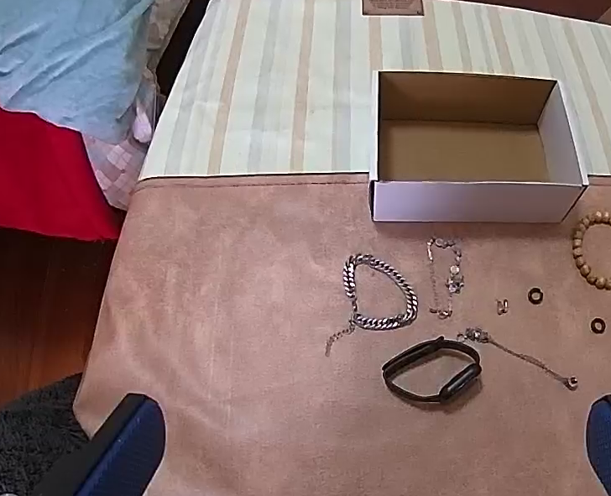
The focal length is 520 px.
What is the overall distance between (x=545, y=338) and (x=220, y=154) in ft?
1.164

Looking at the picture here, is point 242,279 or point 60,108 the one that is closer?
point 242,279

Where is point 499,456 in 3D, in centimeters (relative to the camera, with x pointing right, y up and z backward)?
(15.0, -16.7, -36.5)

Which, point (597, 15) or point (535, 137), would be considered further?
point (597, 15)

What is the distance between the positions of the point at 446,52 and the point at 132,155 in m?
0.404

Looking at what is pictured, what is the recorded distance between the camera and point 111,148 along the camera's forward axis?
2.003 ft

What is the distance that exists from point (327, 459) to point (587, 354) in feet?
0.779

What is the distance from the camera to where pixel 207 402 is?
410mm

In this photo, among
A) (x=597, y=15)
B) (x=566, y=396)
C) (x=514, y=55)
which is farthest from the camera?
(x=597, y=15)

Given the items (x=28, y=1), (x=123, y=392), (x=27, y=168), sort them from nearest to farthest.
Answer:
(x=123, y=392), (x=28, y=1), (x=27, y=168)

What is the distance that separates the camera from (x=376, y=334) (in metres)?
0.419

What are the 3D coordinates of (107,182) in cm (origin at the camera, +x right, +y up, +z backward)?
(-26.9, 8.7, -65.8)

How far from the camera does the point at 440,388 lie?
0.394 meters

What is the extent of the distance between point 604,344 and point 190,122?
464 millimetres

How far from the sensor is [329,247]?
0.456 m

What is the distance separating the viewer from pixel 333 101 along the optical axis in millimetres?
524

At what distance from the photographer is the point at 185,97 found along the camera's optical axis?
0.548 metres

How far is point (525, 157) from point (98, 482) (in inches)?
18.99

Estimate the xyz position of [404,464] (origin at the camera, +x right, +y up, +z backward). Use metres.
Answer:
(0.074, -0.170, -0.373)

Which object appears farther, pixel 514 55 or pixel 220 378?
pixel 514 55

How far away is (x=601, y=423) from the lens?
9.6cm

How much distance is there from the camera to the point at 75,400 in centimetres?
42.2

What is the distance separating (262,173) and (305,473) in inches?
10.93
